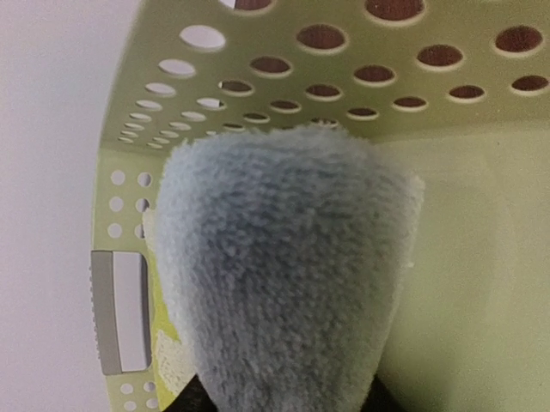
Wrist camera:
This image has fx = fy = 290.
### If you measured straight from the rolled light blue towel near <284, 257> to the perforated basket wall near <344, 69> with a ruler, what would you get? Reply in plain English.
Just about 1.7 in.

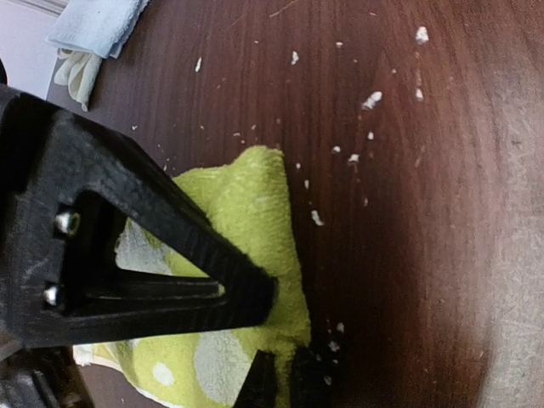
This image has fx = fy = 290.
### If you measured straight from the spot at <442, 331> to the cream-white cloth near <76, 72> with a ruler, what would you get? Reply in plain English.
Just about 14.8 in.

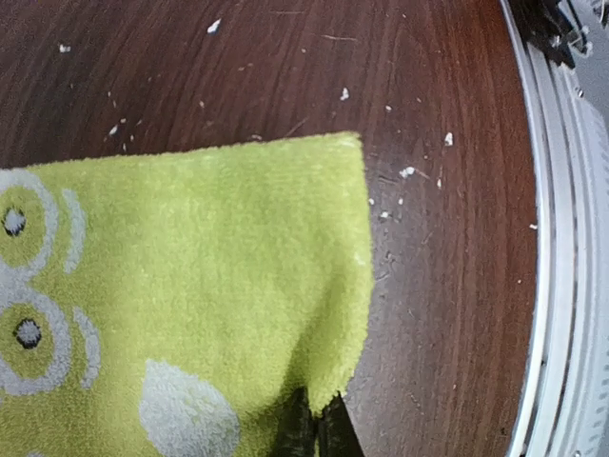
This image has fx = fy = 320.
### If you measured straight from the spot at <445, 206> to the spot at <468, 323> with a ruler, what would you get? Reply in plain English.
Just about 2.0 in.

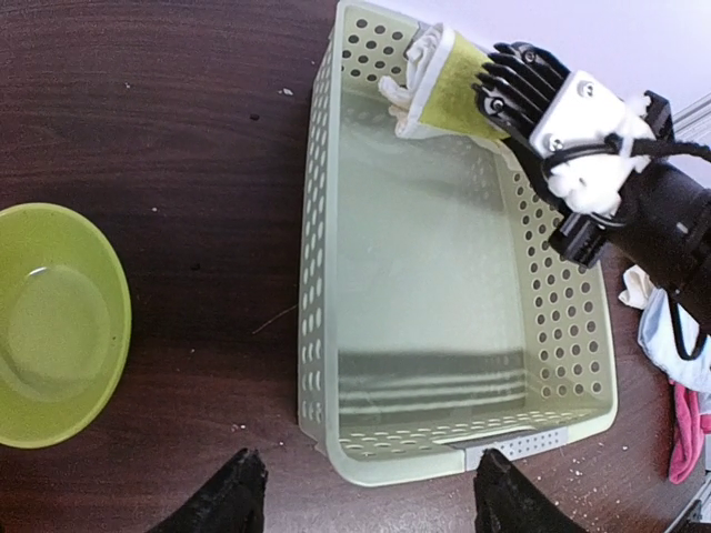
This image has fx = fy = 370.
### If you measured straight from the single green plastic basket near <318, 278> to the spot at <450, 269> with a ruler, what would you get? Reply in plain English.
Just about 5.9 in.

